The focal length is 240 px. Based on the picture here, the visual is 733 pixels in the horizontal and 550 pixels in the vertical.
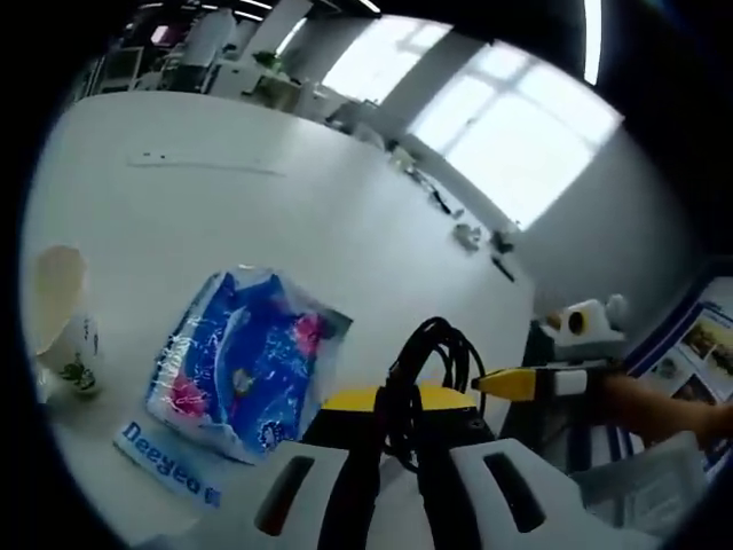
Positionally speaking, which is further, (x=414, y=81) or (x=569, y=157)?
(x=414, y=81)

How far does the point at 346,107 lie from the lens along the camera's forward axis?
2184 millimetres

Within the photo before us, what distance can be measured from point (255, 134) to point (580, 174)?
8.099 feet

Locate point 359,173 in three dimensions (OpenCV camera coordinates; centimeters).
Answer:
(-9.1, -32.7, 67.8)

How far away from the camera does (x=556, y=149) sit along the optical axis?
1.649m

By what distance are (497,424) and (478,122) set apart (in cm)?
265.3

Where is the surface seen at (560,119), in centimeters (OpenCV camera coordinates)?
(167.3, -158.7, 152.2)

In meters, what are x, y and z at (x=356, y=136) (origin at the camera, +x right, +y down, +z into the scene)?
(-0.282, -1.250, 1.814)

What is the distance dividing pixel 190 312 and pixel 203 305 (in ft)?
0.041

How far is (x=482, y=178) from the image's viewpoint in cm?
212.7

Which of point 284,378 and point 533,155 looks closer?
point 284,378

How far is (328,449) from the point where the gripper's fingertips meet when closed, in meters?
0.068

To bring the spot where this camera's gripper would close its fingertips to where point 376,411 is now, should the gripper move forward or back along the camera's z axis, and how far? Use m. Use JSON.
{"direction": "back", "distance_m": 0.040}

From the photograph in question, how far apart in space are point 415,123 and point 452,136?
0.517m

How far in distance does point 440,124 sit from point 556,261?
6.126ft

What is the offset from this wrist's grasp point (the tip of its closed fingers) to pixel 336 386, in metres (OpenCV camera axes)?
(-0.045, 0.043, 0.077)

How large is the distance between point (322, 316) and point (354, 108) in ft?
8.516

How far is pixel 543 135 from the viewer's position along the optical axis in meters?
1.680

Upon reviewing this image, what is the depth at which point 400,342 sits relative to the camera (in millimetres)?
295

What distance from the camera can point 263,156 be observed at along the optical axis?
0.402 meters

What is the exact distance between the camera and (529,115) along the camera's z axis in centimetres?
169.1

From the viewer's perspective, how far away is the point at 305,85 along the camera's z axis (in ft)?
2.995

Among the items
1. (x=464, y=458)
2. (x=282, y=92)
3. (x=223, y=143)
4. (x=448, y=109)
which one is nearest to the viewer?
(x=464, y=458)

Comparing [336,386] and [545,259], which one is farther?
[545,259]

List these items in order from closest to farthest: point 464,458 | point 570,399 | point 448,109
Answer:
1. point 464,458
2. point 570,399
3. point 448,109

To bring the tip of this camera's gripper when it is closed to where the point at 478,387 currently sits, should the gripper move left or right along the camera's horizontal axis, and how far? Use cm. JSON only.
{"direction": "right", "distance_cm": 7.6}

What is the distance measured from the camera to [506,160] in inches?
76.88
